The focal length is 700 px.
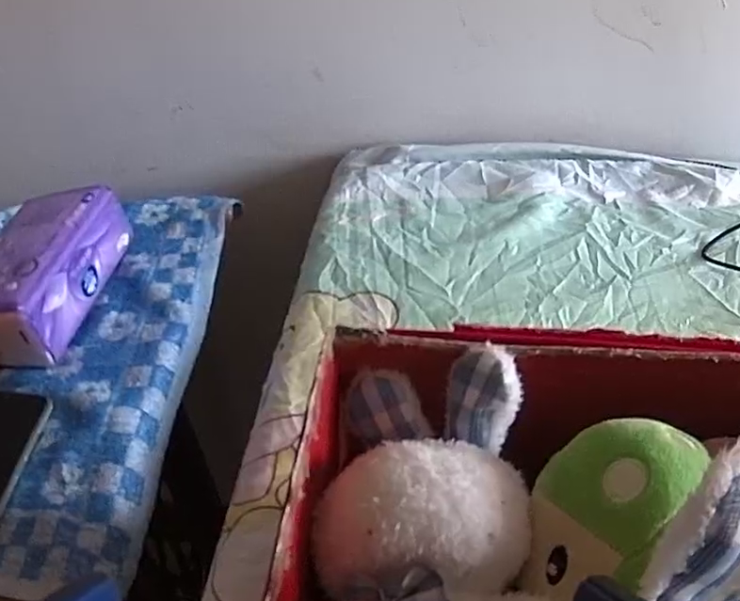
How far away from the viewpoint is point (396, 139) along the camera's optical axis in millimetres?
667

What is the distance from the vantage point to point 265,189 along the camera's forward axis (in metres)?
0.713

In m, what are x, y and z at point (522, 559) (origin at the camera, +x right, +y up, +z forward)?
(0.051, -0.083, 0.214)

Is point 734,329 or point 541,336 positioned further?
point 734,329

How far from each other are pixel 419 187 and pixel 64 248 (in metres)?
0.296

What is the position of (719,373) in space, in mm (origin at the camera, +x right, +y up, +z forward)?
(141, -25, 257)

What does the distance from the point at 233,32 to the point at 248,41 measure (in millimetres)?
16

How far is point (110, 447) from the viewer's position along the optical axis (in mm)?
410

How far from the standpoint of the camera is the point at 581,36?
58.1 centimetres

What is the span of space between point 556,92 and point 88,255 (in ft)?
1.415

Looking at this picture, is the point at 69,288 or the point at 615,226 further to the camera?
the point at 615,226

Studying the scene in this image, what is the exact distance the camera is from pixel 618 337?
10.39 inches

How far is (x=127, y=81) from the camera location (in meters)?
0.646

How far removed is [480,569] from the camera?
207 mm

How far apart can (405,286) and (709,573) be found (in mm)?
358

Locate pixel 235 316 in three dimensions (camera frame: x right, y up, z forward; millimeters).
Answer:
(-158, -17, 818)

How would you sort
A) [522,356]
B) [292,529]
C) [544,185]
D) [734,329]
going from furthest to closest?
[544,185] > [734,329] > [522,356] > [292,529]

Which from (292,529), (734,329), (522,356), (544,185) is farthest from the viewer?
(544,185)

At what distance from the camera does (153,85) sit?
2.127ft

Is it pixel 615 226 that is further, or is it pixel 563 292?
pixel 615 226

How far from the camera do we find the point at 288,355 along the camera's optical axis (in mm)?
451

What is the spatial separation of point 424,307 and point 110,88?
1.333 ft

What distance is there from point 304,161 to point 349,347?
450 millimetres
